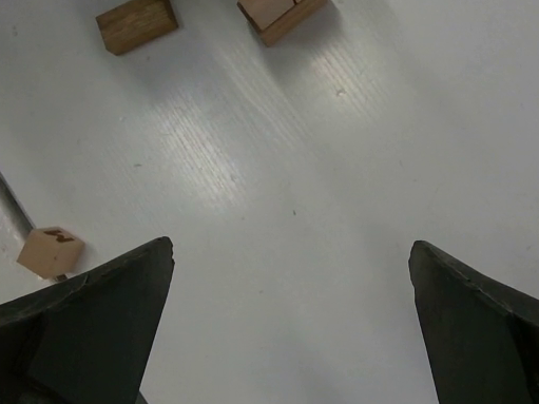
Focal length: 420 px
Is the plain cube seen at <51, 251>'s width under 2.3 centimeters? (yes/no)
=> No
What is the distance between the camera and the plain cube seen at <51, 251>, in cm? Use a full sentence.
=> The plain cube seen at <51, 251> lies at roughly 32.5 centimeters from the camera.
